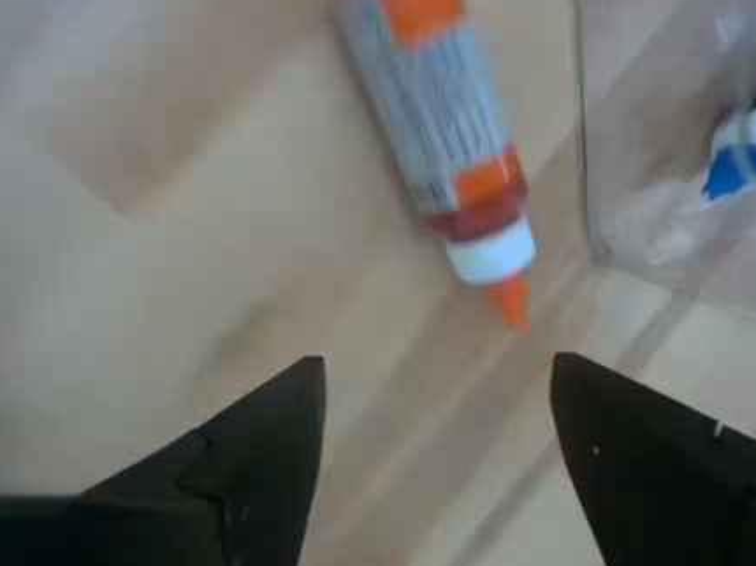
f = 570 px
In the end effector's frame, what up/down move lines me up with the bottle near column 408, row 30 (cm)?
The TCP, moving up or down in the gripper frame to center on the bottle near column 408, row 30, needs to go 6.7 cm up.
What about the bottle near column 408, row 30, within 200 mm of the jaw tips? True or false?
True
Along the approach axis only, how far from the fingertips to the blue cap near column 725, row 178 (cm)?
Approximately 15.0 cm.
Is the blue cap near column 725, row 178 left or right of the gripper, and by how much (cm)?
Roughly 13.3 cm to the right for the blue cap near column 725, row 178.
